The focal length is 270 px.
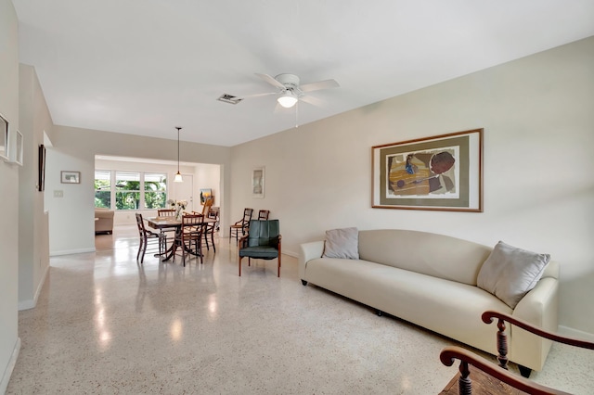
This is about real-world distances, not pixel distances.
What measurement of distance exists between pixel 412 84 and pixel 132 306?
4284mm

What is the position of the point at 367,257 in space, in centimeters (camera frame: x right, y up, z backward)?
(98, -84, -381)

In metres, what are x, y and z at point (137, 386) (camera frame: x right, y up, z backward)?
(-1.09, -1.29, -1.86)

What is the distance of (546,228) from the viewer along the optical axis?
2.63 metres

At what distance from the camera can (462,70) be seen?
304 centimetres

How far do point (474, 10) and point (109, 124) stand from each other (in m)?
6.18

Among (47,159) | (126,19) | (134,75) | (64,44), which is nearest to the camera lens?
(126,19)

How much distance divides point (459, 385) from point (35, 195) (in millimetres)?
4441

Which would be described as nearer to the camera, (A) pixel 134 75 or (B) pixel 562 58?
(B) pixel 562 58

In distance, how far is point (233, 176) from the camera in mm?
7820

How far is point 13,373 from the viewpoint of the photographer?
196cm

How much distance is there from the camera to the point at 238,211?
300 inches

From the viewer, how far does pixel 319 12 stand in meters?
2.10

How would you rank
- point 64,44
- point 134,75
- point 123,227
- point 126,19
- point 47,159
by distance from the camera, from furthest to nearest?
1. point 123,227
2. point 47,159
3. point 134,75
4. point 64,44
5. point 126,19

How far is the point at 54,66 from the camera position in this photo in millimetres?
3012

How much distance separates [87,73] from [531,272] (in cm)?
495

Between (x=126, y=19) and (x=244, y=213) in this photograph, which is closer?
(x=126, y=19)

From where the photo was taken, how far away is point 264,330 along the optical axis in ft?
8.66

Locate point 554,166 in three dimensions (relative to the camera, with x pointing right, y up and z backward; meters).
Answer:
(2.44, 0.30, -2.58)

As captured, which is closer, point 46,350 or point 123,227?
point 46,350

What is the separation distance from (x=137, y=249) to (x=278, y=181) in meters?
3.59

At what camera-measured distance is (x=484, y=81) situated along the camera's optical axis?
3.00 meters

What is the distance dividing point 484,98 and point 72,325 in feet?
16.0
